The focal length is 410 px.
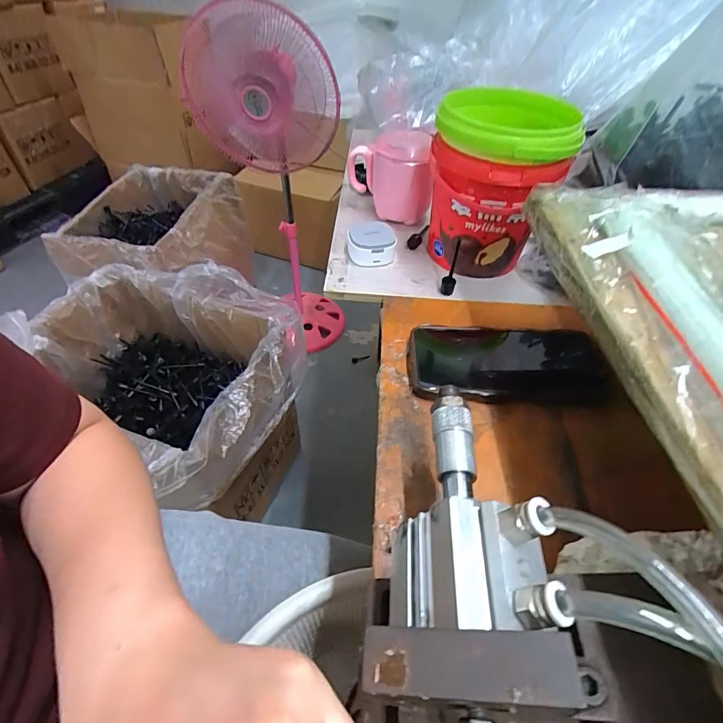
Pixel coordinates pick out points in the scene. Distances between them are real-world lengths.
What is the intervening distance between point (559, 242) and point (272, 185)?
1292 mm

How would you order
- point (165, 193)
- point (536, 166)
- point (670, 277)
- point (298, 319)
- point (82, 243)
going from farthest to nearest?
point (165, 193)
point (82, 243)
point (298, 319)
point (536, 166)
point (670, 277)

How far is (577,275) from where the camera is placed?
0.24 m

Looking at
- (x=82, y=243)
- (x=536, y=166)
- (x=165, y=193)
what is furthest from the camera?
(x=165, y=193)

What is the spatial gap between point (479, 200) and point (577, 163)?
0.554ft

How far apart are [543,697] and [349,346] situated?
1.26m

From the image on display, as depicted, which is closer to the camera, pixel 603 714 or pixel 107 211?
pixel 603 714

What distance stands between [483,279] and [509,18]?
389 mm

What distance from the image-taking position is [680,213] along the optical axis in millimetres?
256

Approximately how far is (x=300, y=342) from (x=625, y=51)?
627 millimetres

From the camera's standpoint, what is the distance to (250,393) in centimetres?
65.9

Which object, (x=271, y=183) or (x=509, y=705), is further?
(x=271, y=183)

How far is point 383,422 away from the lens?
323mm

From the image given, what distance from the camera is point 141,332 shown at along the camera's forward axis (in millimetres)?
966

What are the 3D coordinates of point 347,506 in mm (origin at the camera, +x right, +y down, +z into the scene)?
(-33, 352, 988)

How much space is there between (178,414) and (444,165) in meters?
0.69

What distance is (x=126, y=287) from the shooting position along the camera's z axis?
0.88 metres

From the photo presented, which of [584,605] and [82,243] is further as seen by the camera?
[82,243]

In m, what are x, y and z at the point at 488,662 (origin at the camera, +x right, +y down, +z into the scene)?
(0.042, 0.100, 0.134)

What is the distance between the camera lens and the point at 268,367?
71.8cm

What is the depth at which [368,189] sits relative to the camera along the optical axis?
1.827 feet

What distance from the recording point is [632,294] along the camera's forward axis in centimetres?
21.5

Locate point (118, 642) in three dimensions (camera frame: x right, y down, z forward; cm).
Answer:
(-9.1, 10.5, 15.2)
